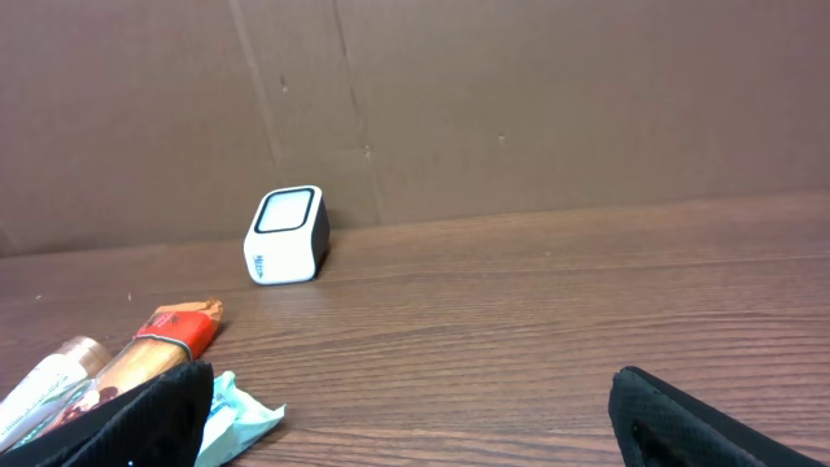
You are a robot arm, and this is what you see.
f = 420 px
If the teal packet at (240, 419) stays put and the gold cap at (82, 349) is nudged so they touch, which way is the gold cap at (82, 349) nudged, left or right, as the camera sees it?
Right

Pushed sideways the short way to the frame's border, which border does the gold cap at (82, 349) hit, right or left?
Left

